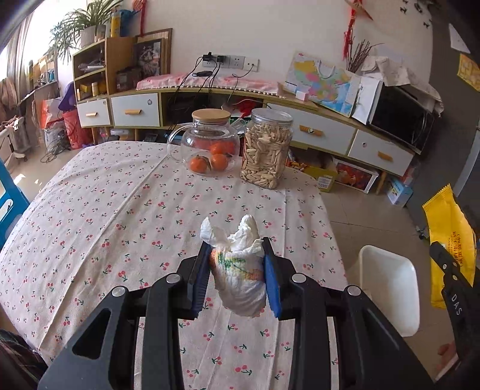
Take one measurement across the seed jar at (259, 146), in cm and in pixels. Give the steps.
True span ≈ 8.7 cm
Endpoints: (244, 142), (287, 153)
Span in pixels = √((287 - 244)² + (153 - 142)²) = 44 px
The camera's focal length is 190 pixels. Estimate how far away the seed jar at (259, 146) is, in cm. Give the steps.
Depth = focal length · true span / span in pixels = 190 · 8.7 / 44 = 37.6 cm
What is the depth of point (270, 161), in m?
0.364
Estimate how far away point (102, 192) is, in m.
0.330
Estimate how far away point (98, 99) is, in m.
0.818
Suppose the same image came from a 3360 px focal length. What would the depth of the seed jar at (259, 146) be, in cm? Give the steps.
Depth = focal length · true span / span in pixels = 3360 · 8.7 / 44 = 664.4 cm
